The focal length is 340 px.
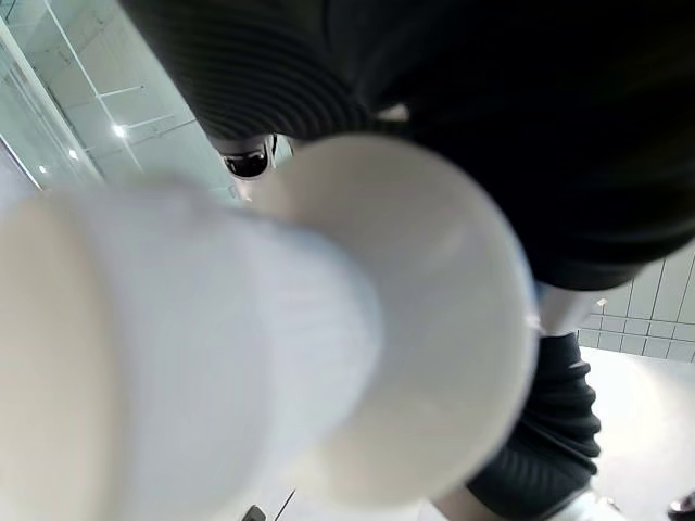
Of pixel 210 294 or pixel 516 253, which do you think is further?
pixel 516 253

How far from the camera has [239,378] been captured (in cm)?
6.4

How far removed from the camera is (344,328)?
83mm

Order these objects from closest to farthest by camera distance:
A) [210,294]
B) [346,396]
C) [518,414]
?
[210,294], [346,396], [518,414]

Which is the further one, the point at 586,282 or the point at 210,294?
the point at 586,282

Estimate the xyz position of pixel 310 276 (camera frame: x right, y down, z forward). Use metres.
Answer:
(-0.010, -0.001, 0.077)

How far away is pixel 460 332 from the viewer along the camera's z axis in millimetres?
90

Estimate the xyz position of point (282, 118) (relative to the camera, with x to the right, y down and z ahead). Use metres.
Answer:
(-0.024, -0.056, 0.114)

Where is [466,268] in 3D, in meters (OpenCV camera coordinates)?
(0.029, -0.004, 0.088)

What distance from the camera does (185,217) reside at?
0.07 m

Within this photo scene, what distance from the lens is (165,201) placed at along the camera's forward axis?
0.07 meters

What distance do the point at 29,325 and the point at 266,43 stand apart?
8.6 centimetres

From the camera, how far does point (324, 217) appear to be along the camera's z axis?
11.4 cm

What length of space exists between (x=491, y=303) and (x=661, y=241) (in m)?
0.04

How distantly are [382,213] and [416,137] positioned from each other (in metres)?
0.03

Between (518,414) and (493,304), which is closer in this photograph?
(493,304)

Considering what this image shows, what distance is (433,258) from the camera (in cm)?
8.7

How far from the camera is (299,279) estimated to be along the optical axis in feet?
0.25

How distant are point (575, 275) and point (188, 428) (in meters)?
0.12

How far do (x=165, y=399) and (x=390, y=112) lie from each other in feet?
0.21

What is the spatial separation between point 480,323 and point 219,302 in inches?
2.57

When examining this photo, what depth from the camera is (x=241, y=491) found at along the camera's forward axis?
0.07 meters

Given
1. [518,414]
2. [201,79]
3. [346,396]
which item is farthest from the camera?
[518,414]
